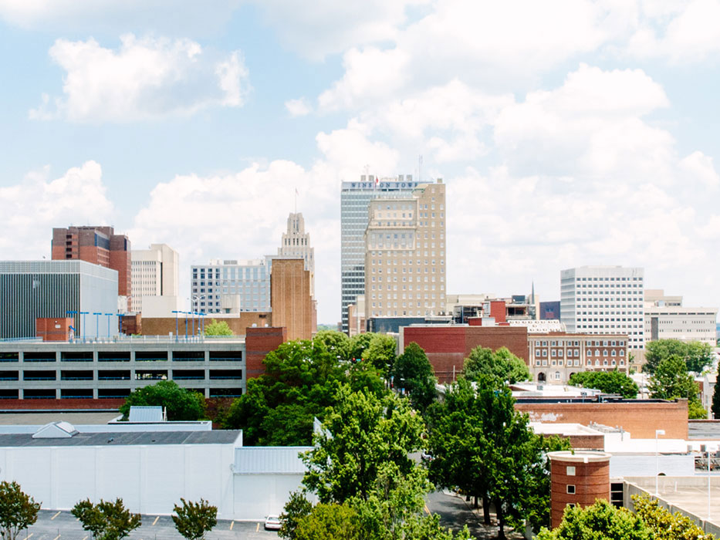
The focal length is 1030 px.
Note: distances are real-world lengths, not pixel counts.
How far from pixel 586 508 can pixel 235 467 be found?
108ft

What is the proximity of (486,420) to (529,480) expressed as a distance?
4806 mm

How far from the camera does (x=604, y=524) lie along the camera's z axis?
39867 millimetres

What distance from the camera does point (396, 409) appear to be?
2435 inches

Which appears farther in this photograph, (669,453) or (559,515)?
(669,453)

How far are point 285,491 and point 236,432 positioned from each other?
315 inches

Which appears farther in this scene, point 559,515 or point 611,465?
point 611,465

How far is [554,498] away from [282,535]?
14.9 metres

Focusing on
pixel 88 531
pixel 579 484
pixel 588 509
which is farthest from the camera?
pixel 88 531

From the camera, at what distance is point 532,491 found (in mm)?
62060

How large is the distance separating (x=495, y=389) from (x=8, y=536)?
3077 centimetres

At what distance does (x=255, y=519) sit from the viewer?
228ft

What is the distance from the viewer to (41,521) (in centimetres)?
6626

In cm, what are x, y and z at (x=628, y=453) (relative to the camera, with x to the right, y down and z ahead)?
(1714, 1175, 6675)

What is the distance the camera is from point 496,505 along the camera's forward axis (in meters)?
63.8

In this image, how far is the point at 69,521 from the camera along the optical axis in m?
66.6

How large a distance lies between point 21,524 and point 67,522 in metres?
7.10

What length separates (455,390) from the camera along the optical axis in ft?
231

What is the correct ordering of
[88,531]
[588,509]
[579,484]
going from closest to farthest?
[588,509], [579,484], [88,531]

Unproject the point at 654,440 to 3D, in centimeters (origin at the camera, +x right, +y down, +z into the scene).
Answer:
(2164, 1264, 7701)

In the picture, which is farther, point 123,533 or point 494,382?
point 494,382

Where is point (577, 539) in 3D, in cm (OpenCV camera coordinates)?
(841, 1047, 4037)

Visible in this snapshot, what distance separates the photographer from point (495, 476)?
62.7m
